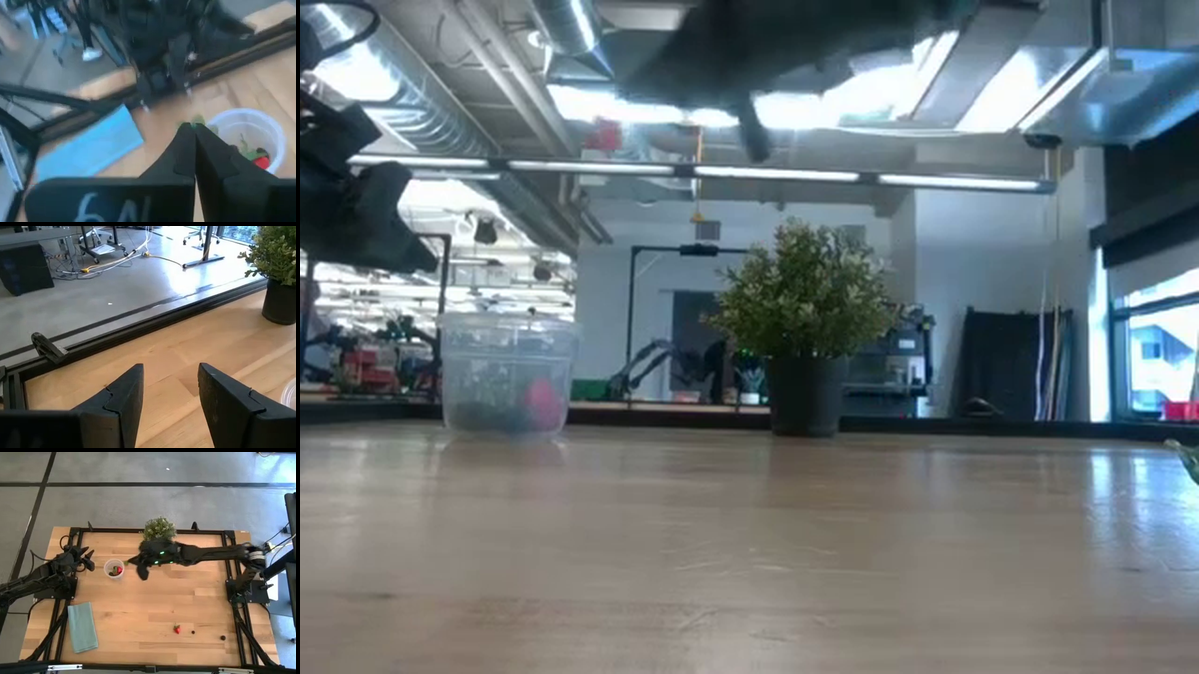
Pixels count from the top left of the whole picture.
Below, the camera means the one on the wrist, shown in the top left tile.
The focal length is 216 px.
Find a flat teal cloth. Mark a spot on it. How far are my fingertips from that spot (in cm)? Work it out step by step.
Where the fingertips would meet: pixel (193, 138), depth ≈ 10.9 cm
Flat teal cloth: pixel (90, 146), depth ≈ 48.4 cm
Forward = object depth - fingertip depth = 48.4 - 10.9 = 37.5 cm
Right of the fingertips ≈ -19.6 cm
Down from the fingertips ≈ 8.1 cm
Straight-line distance = sqrt(forward^2 + right^2 + down^2) = sqrt(37.5^2 + (-19.6)^2 + 8.1^2) = 43.1 cm
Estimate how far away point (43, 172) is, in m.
0.48
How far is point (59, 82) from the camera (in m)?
2.46
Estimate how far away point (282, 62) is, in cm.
45.9
